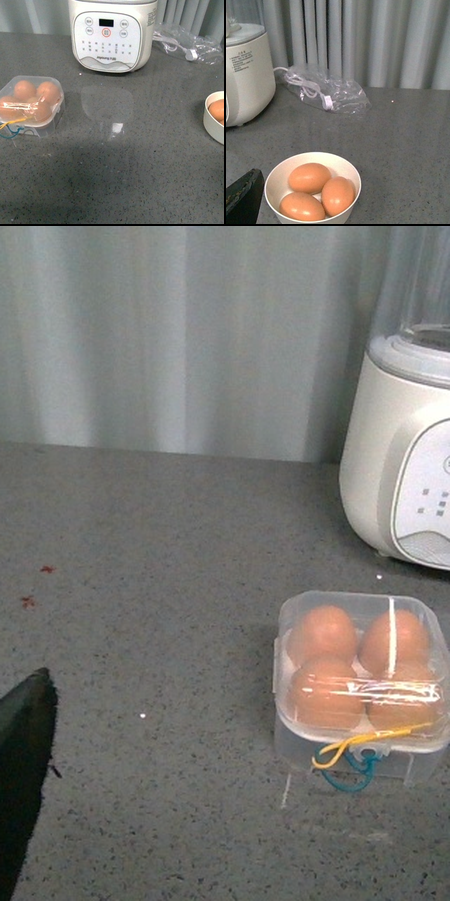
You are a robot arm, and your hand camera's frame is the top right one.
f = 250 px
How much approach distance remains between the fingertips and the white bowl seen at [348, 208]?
12.2 centimetres
